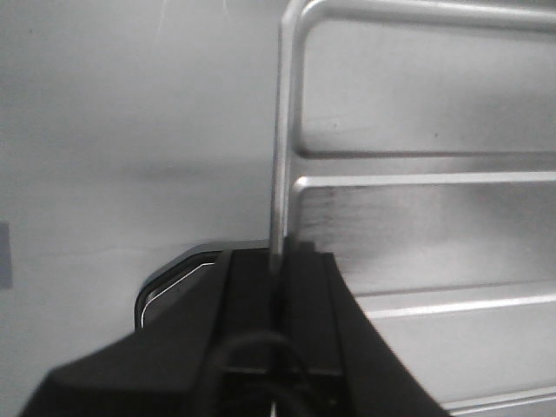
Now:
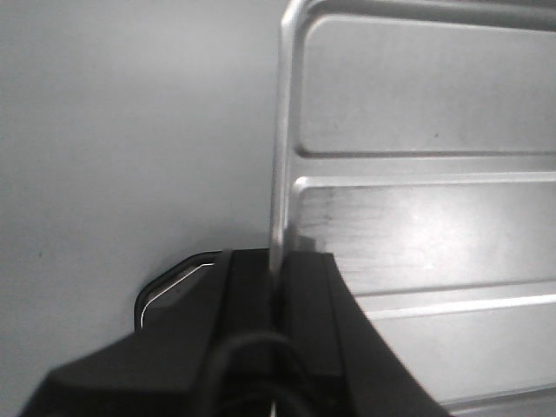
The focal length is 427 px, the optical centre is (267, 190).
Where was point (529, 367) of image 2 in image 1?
[532, 369]
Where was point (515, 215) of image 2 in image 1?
[519, 217]
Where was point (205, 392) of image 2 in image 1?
on the gripper
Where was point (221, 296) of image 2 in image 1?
on the gripper
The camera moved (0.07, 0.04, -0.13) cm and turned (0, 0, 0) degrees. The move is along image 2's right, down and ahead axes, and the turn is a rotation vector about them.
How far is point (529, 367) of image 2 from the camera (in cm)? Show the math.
In image 1: (532, 369)
Lens distortion: small
With the camera's turn undone = (532, 369) rotated by (0, 0, 0) degrees = (532, 369)
Parallax in x = 532 - 529 = 3 px, too small to triangulate
Estimated depth ~ 17.8 cm
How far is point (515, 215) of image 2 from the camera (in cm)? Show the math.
In image 1: (519, 217)
Lens distortion: small
With the camera's turn undone = (519, 217) rotated by (0, 0, 0) degrees = (519, 217)
Parallax in x = 519 - 515 = 4 px, too small to triangulate
Estimated depth ~ 15.8 cm
